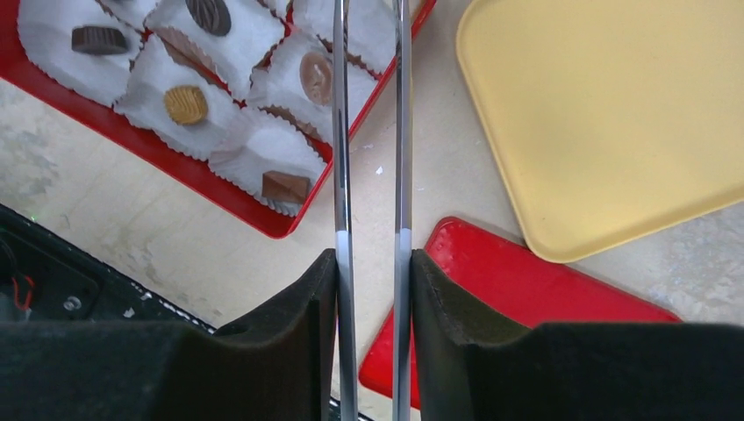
If a grasp were aimed at the exact centre of this view, on which side of the red box at [22, 74] would the gripper close, right or left?
Right
With pixel x increasing to the right, is the image centre's x minus the chocolate at [96, 39]'s x-coordinate negative or positive?
Positive
To centre the yellow tray at [605, 78] in the shot, which way should the camera pan, left or right?
Right
If this photo were printed on thin paper and viewed from the printed side, on which side would the chocolate at [96, 39] be: left or right?
Left
